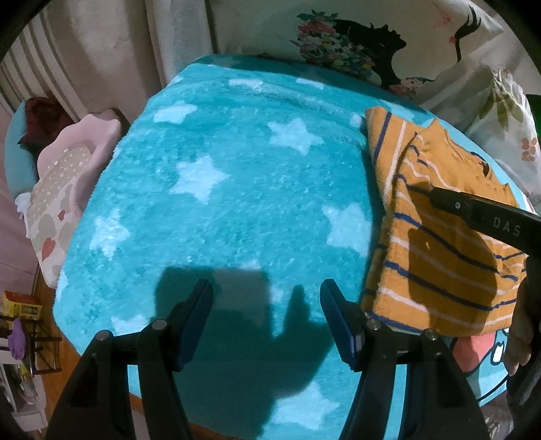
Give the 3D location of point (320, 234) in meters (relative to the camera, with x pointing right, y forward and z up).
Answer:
(0.043, 0.176, -0.012)

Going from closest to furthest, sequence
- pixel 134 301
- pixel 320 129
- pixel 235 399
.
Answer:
pixel 235 399 → pixel 134 301 → pixel 320 129

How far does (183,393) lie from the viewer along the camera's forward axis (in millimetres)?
118

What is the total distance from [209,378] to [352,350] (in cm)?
12.6

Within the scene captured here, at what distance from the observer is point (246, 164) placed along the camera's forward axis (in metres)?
0.199

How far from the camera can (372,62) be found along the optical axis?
0.211 metres

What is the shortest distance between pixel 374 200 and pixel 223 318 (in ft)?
0.572

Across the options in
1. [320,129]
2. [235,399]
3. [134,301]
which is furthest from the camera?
[320,129]

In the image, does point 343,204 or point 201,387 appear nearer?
point 201,387

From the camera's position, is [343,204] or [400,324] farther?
[343,204]

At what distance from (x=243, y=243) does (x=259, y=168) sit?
0.075 meters

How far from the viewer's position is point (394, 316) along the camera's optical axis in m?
0.128

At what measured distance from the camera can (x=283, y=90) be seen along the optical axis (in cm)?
22.6

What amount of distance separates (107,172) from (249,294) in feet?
0.700

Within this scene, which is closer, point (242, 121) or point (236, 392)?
point (236, 392)

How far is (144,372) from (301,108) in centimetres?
26.9

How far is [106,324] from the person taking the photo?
13.3 centimetres

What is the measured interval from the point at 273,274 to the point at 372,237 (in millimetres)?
96

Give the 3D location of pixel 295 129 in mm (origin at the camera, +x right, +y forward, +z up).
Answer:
(28, 217, 100)

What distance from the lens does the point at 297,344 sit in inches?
5.56

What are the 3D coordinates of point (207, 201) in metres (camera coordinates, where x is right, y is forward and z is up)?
(-0.057, 0.183, 0.017)

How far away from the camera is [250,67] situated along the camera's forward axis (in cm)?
27.2

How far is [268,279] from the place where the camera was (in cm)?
16.0
